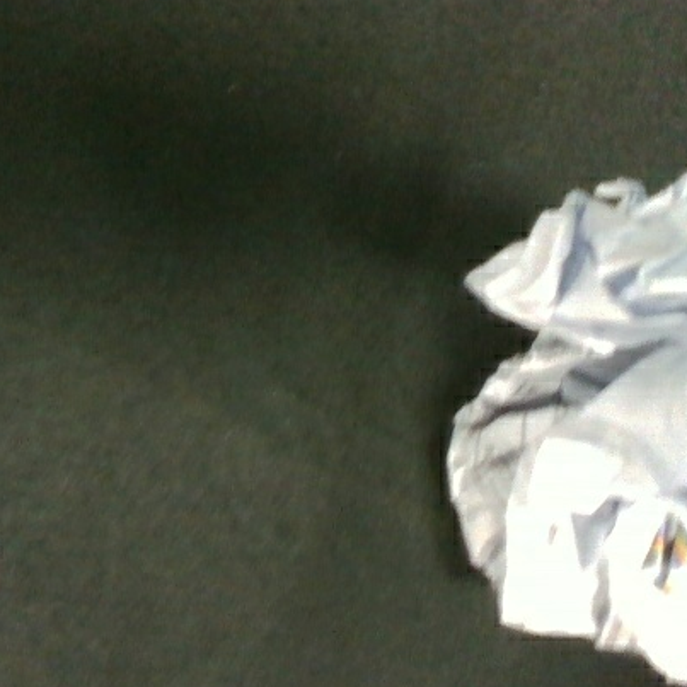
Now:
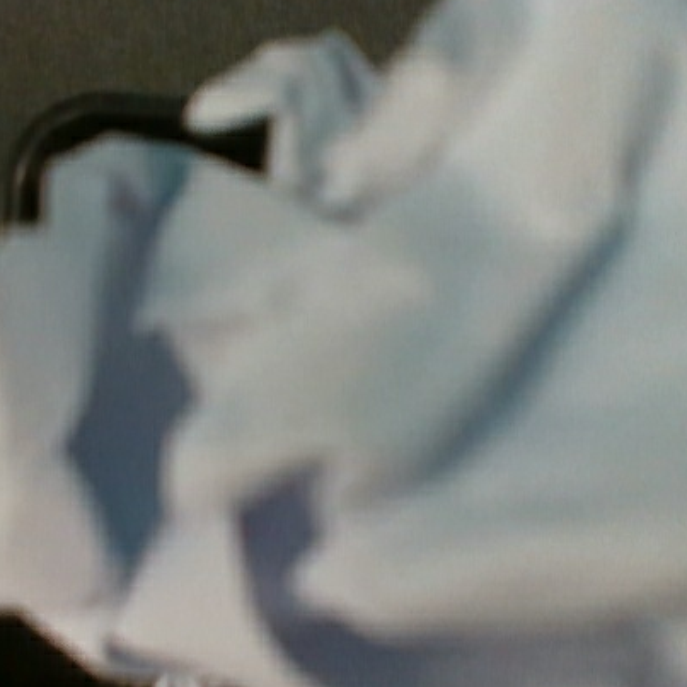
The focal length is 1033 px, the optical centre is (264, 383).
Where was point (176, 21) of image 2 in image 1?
out of view
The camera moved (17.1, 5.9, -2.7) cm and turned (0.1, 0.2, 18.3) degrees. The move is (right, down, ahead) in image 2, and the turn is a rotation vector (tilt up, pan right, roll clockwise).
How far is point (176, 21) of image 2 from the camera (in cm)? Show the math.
In image 1: out of view, so can't triangulate
Estimated depth ≈ 23.1 cm
